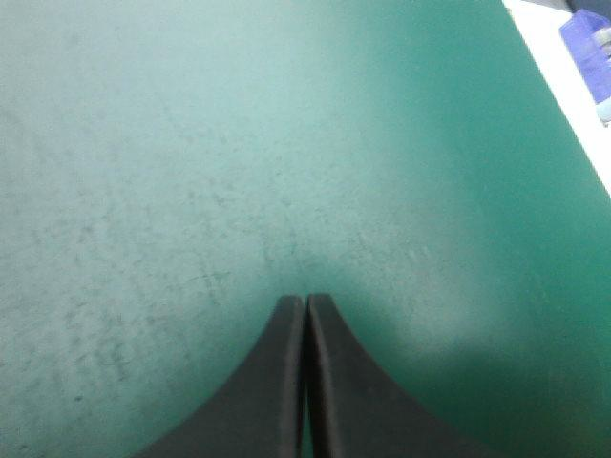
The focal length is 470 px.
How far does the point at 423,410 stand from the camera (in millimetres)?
69

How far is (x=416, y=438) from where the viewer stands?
6.1 cm

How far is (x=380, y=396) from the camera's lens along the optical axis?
73 mm

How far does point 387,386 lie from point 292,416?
0.054 ft

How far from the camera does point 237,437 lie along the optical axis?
62mm

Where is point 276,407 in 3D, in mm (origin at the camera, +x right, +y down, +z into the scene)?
(-4, 30, 70)

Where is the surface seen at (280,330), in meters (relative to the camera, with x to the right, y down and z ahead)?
(-0.004, 0.025, 0.096)

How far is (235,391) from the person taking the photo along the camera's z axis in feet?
0.246

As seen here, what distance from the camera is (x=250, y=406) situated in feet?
0.231

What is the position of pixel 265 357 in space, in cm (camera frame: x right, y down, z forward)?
(-0.6, 2.8, 8.6)

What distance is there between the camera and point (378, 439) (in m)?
0.061

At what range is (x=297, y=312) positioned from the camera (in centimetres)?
10.4

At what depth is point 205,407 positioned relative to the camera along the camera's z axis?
2.78 inches
